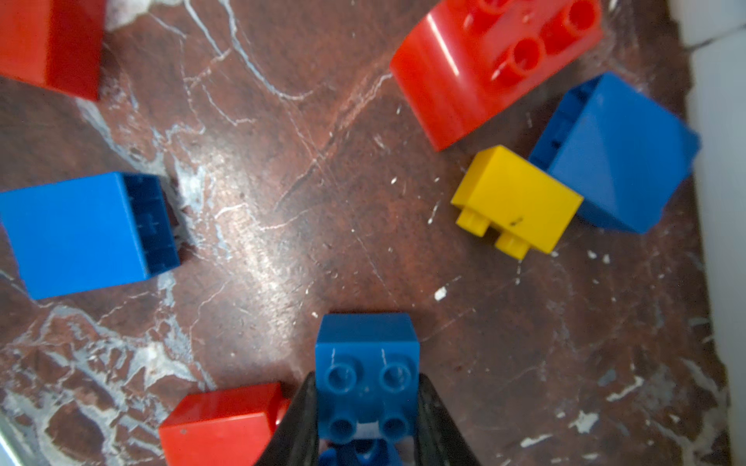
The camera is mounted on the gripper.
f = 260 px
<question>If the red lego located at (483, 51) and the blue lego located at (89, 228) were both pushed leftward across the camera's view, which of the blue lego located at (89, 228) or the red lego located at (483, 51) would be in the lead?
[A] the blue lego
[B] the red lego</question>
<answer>A</answer>
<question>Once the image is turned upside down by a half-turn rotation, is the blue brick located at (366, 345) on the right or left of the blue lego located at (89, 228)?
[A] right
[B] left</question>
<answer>B</answer>
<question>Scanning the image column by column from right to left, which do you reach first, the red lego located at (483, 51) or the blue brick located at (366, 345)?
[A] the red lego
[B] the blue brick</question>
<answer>A</answer>
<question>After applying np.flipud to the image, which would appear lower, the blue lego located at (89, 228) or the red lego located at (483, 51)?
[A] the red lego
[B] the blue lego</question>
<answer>A</answer>
